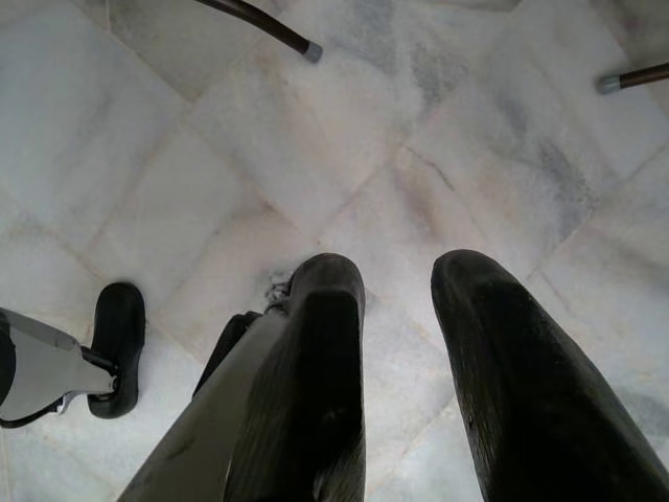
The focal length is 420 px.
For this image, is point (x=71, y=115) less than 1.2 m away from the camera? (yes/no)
yes
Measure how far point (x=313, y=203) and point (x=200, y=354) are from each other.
0.281 m
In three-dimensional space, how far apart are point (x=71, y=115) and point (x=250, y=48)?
0.286 m
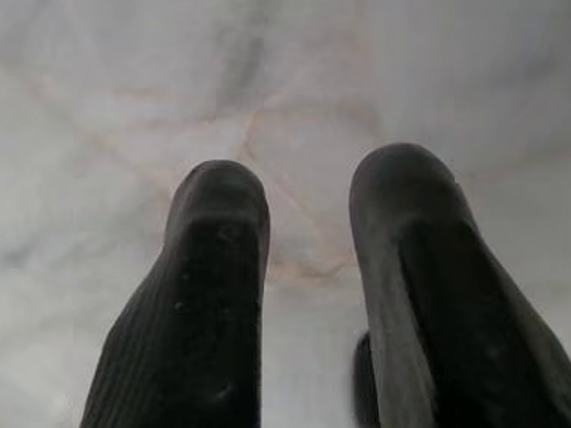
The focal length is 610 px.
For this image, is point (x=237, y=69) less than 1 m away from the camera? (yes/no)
yes
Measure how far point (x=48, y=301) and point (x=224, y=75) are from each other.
0.330 m
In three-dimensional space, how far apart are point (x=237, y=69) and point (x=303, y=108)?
0.092 m
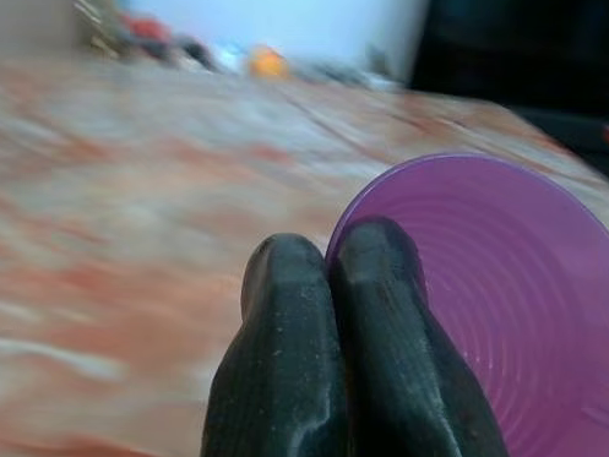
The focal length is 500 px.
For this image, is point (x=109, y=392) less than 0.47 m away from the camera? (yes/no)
yes
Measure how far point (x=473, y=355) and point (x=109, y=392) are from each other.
0.177 m
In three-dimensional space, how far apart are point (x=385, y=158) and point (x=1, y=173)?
0.375 m
